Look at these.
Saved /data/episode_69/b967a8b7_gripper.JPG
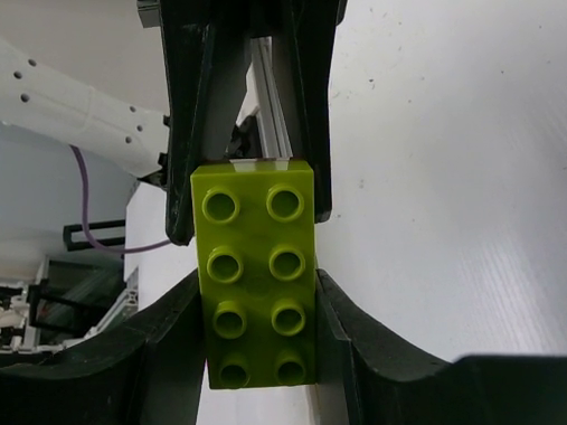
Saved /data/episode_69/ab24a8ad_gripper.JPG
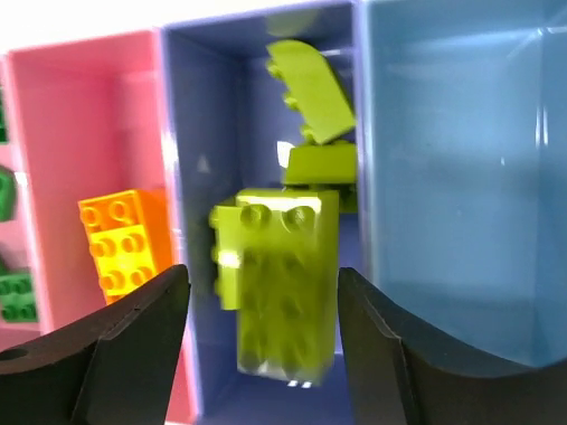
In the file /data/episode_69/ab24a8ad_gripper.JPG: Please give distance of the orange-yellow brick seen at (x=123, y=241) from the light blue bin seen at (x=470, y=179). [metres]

0.16 metres

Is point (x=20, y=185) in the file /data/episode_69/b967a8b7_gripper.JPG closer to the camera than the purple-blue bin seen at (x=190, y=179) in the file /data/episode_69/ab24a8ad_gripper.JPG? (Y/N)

N

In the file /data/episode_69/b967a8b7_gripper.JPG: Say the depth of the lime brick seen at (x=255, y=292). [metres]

0.12 metres

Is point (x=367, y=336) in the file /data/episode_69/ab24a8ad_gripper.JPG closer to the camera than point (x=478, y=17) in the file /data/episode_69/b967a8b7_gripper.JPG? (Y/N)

Y

